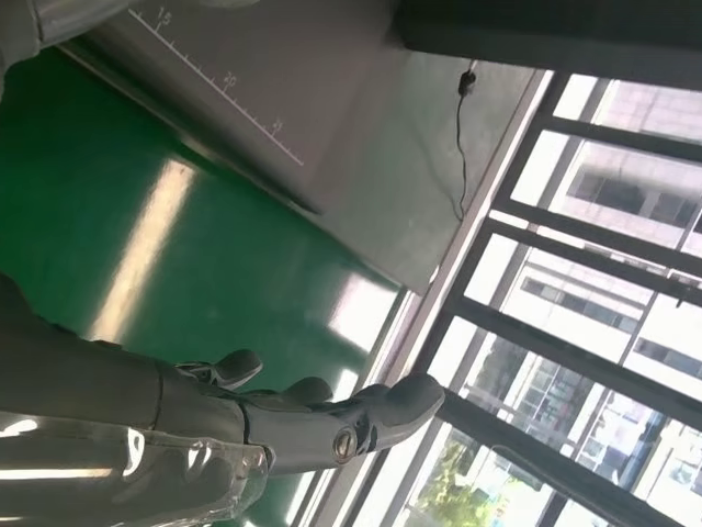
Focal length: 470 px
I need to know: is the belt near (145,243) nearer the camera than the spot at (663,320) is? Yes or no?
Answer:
yes
